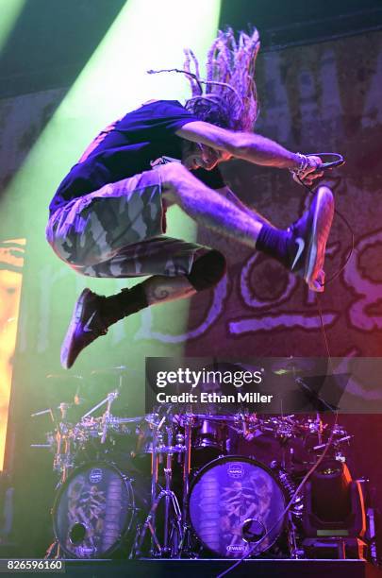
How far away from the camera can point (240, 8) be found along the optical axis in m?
4.90

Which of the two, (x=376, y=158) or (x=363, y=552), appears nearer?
(x=363, y=552)

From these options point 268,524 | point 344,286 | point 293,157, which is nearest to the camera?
point 293,157

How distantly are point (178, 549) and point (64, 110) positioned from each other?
11.9 feet

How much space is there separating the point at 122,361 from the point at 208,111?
8.25 feet

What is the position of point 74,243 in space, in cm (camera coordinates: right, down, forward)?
(-46, -18, 244)

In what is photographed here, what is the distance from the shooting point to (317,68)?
4812mm

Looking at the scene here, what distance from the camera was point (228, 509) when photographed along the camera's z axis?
3549mm

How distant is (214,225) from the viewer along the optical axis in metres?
2.10

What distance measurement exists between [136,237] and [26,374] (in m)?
2.80

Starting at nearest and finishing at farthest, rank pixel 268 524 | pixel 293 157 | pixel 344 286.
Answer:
pixel 293 157 < pixel 268 524 < pixel 344 286

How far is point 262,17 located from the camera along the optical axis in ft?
16.4

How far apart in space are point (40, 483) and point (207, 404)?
1.46 m

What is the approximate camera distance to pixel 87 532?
376 centimetres

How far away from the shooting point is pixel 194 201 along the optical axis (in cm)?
212

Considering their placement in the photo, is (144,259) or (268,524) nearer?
(144,259)

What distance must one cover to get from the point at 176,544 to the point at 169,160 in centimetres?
232

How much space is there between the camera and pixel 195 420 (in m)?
3.93

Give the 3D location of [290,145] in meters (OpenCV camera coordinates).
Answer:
(0.77, -1.10, 4.73)

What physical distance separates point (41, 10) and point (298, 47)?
2155 millimetres

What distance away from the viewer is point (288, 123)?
15.7 ft

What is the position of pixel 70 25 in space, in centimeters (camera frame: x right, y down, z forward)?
(-103, -223, 520)

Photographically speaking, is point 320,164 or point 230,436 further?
point 230,436
